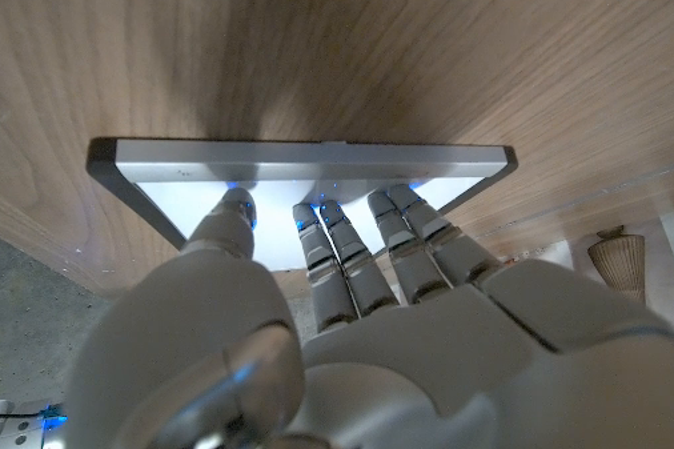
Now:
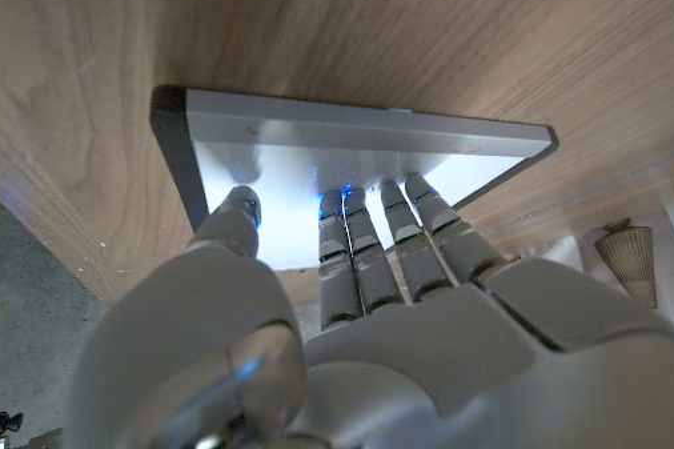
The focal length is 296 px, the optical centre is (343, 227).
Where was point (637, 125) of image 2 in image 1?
[597, 149]
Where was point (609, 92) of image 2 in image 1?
[552, 123]
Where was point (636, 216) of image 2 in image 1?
[630, 224]
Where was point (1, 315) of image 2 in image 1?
[13, 299]
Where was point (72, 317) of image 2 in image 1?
[79, 303]
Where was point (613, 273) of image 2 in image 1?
[604, 280]
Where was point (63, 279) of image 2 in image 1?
hidden
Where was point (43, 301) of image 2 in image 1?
[51, 287]
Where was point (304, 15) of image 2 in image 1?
[202, 71]
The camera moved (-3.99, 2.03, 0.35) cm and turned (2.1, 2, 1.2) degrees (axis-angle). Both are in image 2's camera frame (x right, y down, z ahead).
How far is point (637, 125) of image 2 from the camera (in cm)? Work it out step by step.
Match in image 1: (597, 149)
Lens distortion: small, but non-square pixels can throw off triangulation
Estimated depth ≈ 20.8 cm
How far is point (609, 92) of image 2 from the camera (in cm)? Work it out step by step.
Match in image 1: (552, 123)
Lens distortion: small, but non-square pixels can throw off triangulation
Estimated depth ≈ 16.5 cm
